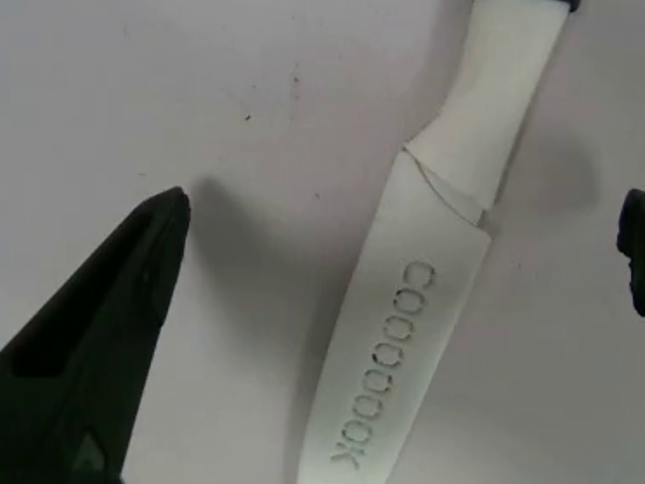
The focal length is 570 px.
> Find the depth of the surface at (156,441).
roughly 5.9 in
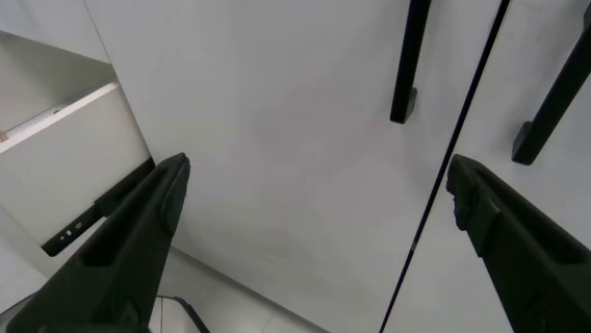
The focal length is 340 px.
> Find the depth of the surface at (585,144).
roughly 7.9 in
